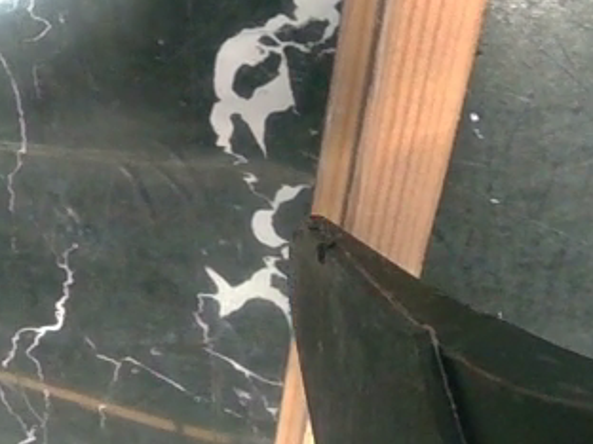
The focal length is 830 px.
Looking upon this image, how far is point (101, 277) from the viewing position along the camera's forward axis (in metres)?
0.192

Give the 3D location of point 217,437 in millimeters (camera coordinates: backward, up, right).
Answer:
(-219, -55, -21)

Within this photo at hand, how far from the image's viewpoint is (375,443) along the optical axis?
10.7 cm

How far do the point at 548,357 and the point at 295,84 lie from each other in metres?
0.084

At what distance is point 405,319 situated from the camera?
9.9 cm

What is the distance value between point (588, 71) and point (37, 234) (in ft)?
0.389

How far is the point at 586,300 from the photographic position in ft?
0.609

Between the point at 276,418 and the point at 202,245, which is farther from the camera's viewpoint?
the point at 276,418

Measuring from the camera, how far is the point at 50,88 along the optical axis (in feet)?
0.537

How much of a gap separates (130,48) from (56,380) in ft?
0.323

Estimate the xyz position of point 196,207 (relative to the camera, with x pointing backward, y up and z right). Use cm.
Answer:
(-17.9, 0.3, -2.2)

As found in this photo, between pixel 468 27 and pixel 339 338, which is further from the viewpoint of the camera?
pixel 468 27

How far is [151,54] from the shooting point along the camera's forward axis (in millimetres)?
158

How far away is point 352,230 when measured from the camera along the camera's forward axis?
17.1 cm

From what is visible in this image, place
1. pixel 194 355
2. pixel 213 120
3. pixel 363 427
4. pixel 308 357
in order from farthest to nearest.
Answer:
pixel 194 355, pixel 213 120, pixel 308 357, pixel 363 427

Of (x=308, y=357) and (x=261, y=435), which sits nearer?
(x=308, y=357)

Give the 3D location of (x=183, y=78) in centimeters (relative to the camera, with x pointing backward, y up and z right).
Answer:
(-16.1, 2.8, -2.3)

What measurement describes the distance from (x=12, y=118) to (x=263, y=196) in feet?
0.184

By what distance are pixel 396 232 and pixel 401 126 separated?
0.023 metres

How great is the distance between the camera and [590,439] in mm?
61

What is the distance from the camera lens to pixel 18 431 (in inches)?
8.89

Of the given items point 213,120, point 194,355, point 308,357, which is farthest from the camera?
point 194,355

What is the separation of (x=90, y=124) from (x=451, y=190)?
0.243 ft
